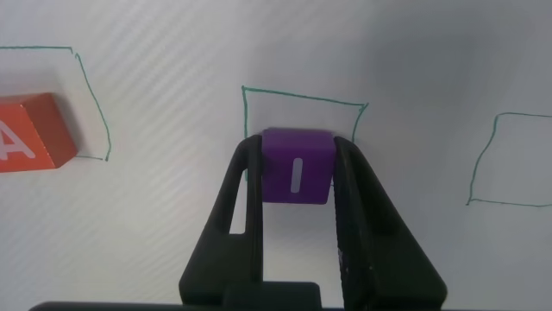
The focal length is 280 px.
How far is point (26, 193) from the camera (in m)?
0.142
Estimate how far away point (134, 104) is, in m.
0.119
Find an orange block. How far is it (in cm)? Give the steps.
Pixel: (37, 145)
Edge pixels: (33, 94), (39, 169)
Apparent span = sqrt((39 - 33)^2 + (169 - 94)^2) = 75 px
Actual span ≈ 3.1 cm
Depth = focal length * actual span / apparent span = 280 * 3.1 / 75 = 11.6 cm
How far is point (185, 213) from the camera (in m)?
0.147
